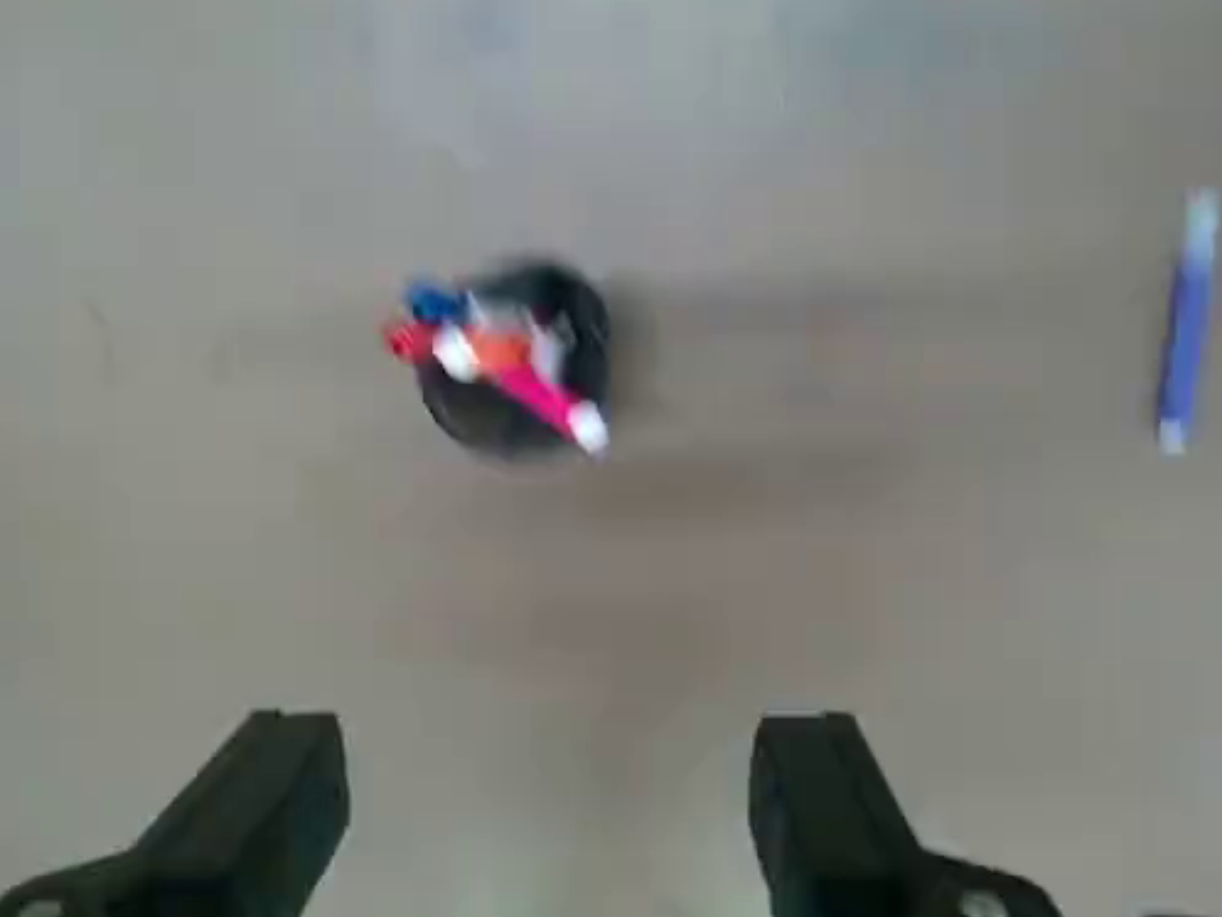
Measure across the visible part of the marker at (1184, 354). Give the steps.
Physical span ≈ 14.7 cm
Opposite edges: (1171, 454), (1206, 191)
Apparent span = √((1206 - 1171)² + (454 - 191)²) = 265 px
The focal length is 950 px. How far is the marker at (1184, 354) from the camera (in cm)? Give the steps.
Depth = focal length · physical span / apparent span = 950 · 14.7 / 265 = 52.7 cm
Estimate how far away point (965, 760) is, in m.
0.61
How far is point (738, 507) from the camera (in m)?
0.56
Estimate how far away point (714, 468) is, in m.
0.56
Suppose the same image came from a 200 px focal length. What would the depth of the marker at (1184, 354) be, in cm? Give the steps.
Depth = focal length · physical span / apparent span = 200 · 14.7 / 265 = 11.1 cm
